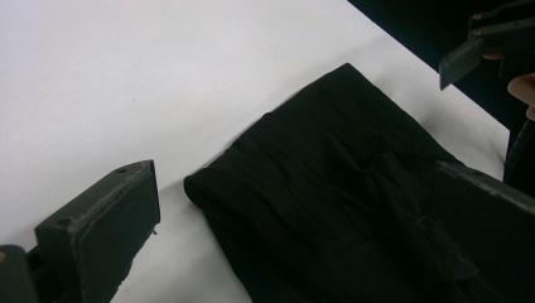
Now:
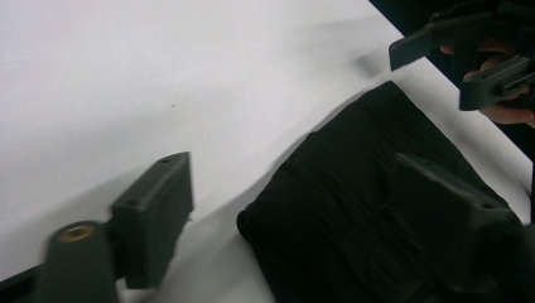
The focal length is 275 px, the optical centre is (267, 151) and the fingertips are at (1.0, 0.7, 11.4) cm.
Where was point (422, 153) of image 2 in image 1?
[382, 126]
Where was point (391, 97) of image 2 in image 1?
[348, 78]
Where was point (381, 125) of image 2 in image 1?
[340, 103]
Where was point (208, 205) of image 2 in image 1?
[165, 179]
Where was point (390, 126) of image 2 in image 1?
[349, 104]
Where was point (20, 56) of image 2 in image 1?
out of view
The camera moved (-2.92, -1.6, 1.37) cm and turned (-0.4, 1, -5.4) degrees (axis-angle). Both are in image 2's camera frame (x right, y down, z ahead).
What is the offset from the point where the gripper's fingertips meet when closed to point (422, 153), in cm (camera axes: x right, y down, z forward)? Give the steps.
Match in image 1: (382, 126)
Lens distortion: small
Without the rotation = (382, 126) rotated by (0.4, -1, 5.4) degrees = (378, 135)
Parallax in x = 378 - 422 = -44 px
Pixels from centre = 378 - 267 = 111 px
Depth = (focal length · move right - pixels from centre · move ahead) / parallax = (275 · (-2.92) - 111 · 1.37) / (-44) = (-803 - 152.07) / (-44) = -955.07 / (-44) = 21.7 cm
Right of the camera = (x - centre x) · depth / focal length = (422 - 267) · 21.7 / 275 = 12.2 cm
Down from the camera = (y - centre y) · depth / focal length = (153 - 151) · 21.7 / 275 = 0.2 cm
From the fingertips = (right, down, depth) - fingertips = (12.2, 0.2, 21.7) - (1.0, 0.7, 11.4) = (11.2, -0.5, 10.3) cm
Is that point where the fingertips would close? no
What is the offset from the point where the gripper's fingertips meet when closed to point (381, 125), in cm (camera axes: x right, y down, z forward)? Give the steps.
Match in image 1: (340, 103)
Lens distortion: small
Without the rotation = (340, 103) rotated by (0.4, -1, 5.4) degrees = (339, 108)
Parallax in x = 339 - 381 = -42 px
Pixels from centre = 339 - 267 = 72 px
Depth = (focal length · move right - pixels from centre · move ahead) / parallax = (275 · (-2.92) - 72 · 1.37) / (-42) = (-803 - 98.64) / (-42) = -901.64 / (-42) = 21.5 cm
Right of the camera = (x - centre x) · depth / focal length = (381 - 267) · 21.5 / 275 = 8.9 cm
Down from the camera = (y - centre y) · depth / focal length = (125 - 151) · 21.5 / 275 = -2.0 cm
From the fingertips = (right, down, depth) - fingertips = (8.9, -2.0, 21.5) - (1.0, 0.7, 11.4) = (7.9, -2.7, 10.1) cm
Is that point where the fingertips would close? no
